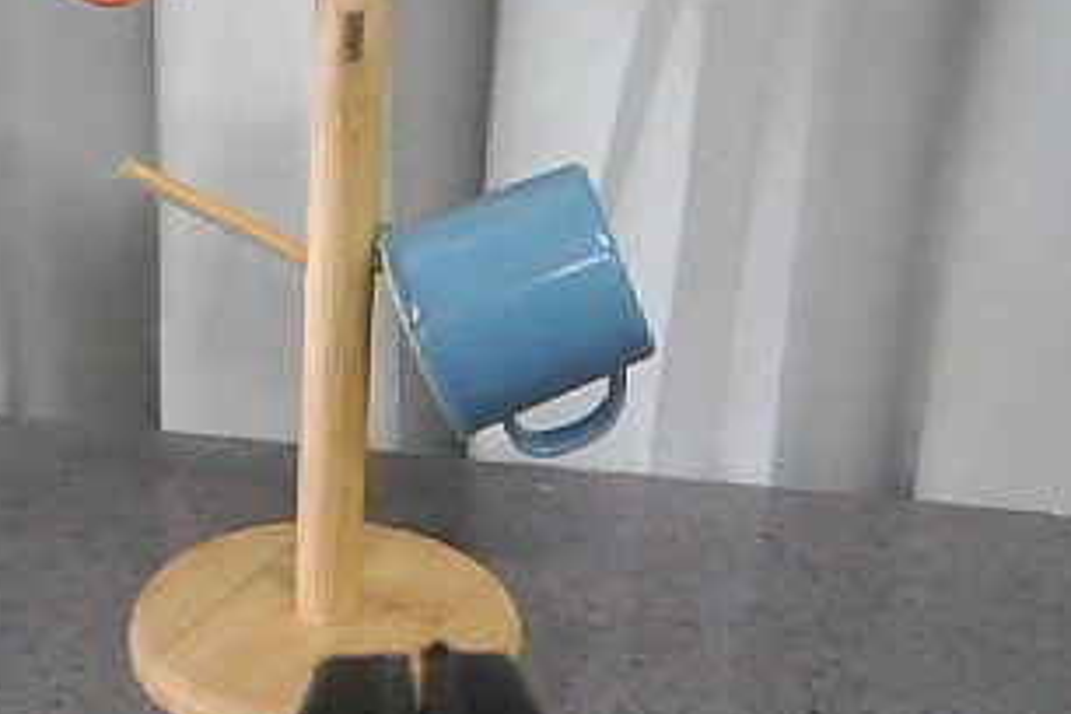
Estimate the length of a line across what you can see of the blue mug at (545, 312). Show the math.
Physical size ≈ 6.7 cm
Edges: (418, 363), (626, 281)
Size in pixels = √((626 − 418)² + (363 − 281)²) = 224 px
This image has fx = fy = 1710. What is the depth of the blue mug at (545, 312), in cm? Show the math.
Distance = focal length × physical size / size in pixels = 1710 × 6.7 / 224 = 51.1 cm
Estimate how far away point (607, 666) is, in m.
0.57
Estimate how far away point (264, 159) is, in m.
0.69
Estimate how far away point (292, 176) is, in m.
0.69
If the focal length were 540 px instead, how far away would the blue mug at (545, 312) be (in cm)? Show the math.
Distance = focal length × physical size / size in pixels = 540 × 6.7 / 224 = 16.2 cm
